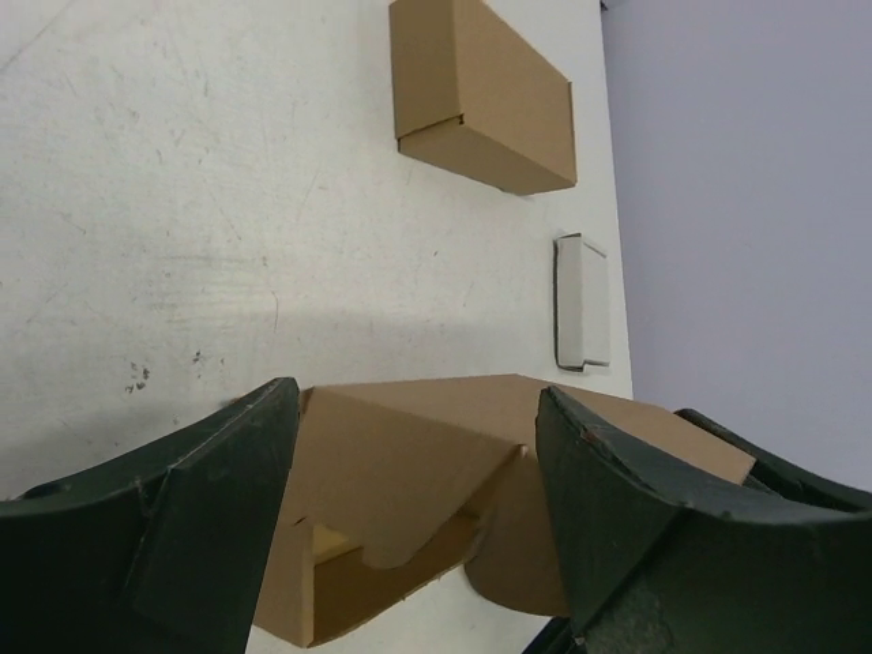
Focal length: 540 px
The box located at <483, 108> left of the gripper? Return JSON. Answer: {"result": false}
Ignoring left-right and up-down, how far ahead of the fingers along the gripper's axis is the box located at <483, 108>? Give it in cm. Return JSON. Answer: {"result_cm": 24.4}
